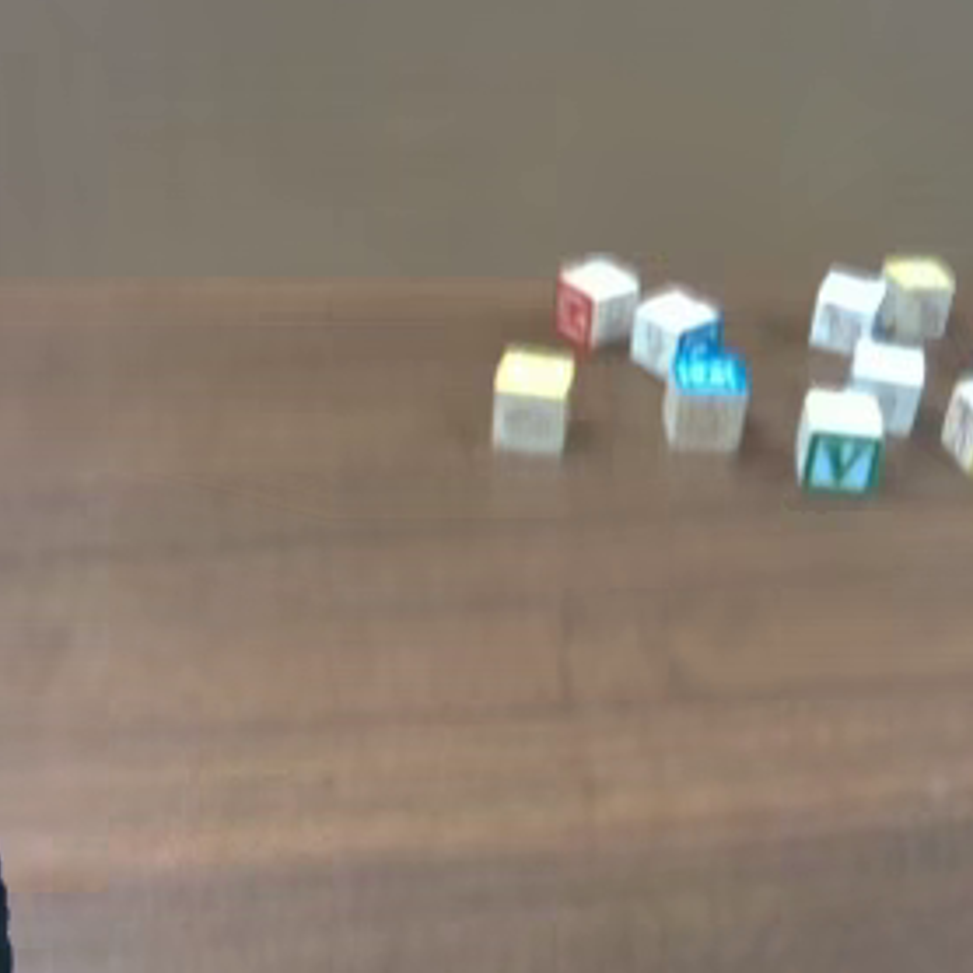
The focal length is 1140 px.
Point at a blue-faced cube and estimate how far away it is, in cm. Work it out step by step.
Pixel: (841, 425)
Endpoints: (836, 490), (845, 389)
Span in the image = √((845 − 836)² + (490 − 389)²) = 101 px
True span ≈ 4.2 cm
Depth = focal length × true span / span in the image = 1140 × 4.2 / 101 = 47.4 cm
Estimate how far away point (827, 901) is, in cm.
30.1
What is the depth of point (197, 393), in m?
0.505
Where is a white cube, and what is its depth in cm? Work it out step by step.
Pixel: (887, 365)
Endpoints: (889, 344), (889, 432)
Span in the image = 432 − 344 = 88 px
True span ≈ 3.9 cm
Depth = focal length × true span / span in the image = 1140 × 3.9 / 88 = 50.5 cm
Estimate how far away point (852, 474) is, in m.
0.467
